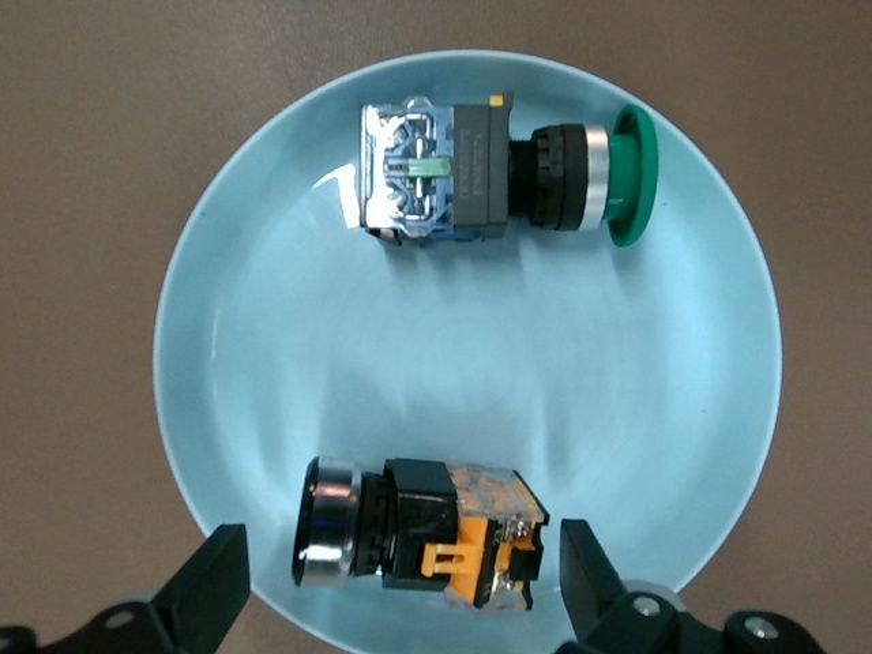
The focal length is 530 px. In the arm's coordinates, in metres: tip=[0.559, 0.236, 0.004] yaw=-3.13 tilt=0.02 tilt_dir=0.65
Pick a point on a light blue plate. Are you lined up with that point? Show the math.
Light blue plate: pixel (577, 361)
Where the gripper would land: (407, 532)
Error right in the image ≈ 0.056 m
Error up in the image ≈ 0.051 m
Image right, in the arm's axes = (cos(yaw), sin(yaw)) = (cos(-3.13), sin(-3.13)) = (-1.000, -0.012)
Image up, in the arm's axes = (-sin(yaw), cos(yaw)) = (0.012, -1.000)
Move = error right × image right + error up × image up = 0.056 × (-1.000, -0.012) + 0.051 × (0.012, -1.000) = (-0.055, -0.052) m
Goal = tip + move = (0.559, 0.236) + (-0.055, -0.052) = (0.504, 0.184) m
Length of the move = √((-0.055)² + (-0.052)²) = 0.076 m
Lined up (within 0.02 m)? 0.076 ≥ 0.02, so no
